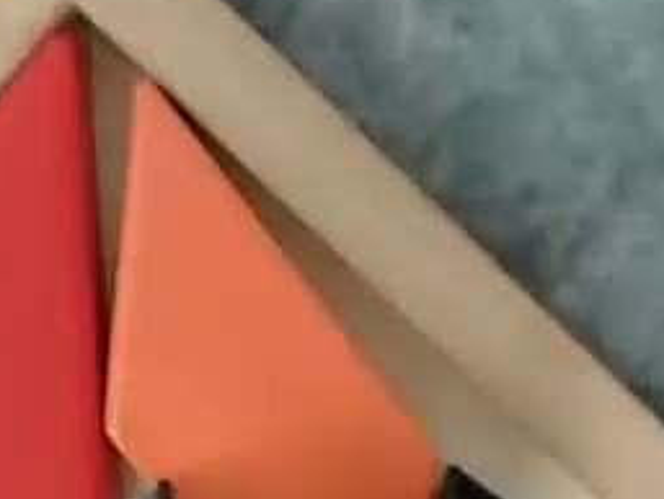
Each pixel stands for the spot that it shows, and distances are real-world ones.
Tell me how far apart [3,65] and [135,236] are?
0.022 m

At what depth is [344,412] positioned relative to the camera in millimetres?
119

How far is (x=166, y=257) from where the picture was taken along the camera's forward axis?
0.393ft

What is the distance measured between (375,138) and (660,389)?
0.137 feet

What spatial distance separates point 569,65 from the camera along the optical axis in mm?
129

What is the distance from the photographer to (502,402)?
0.125 meters

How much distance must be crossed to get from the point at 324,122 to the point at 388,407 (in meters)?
0.030

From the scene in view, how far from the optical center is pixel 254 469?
0.120 m

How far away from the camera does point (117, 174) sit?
0.125 meters

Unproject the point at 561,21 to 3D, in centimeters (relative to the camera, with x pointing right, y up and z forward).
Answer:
(2.4, 2.4, 12.9)

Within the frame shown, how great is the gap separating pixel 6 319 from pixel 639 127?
71 millimetres

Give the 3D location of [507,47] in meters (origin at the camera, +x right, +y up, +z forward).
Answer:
(0.019, 0.021, 0.129)

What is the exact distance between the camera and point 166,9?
12.3cm

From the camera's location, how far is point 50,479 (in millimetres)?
122
